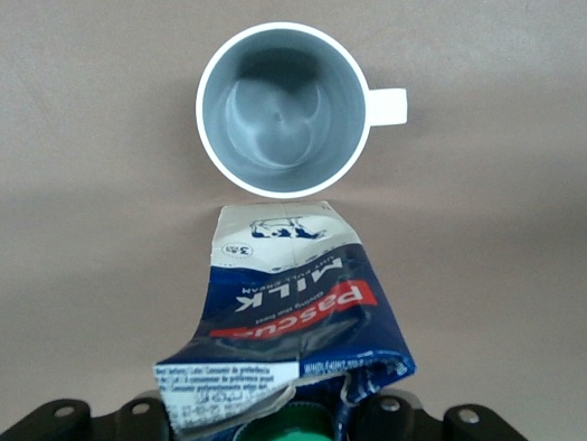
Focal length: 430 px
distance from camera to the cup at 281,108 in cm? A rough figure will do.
29
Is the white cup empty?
Yes, the white cup is empty.
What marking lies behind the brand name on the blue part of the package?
A red band
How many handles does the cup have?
One handle
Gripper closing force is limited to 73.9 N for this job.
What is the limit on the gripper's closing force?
The closing force is limited to 73.9 N.
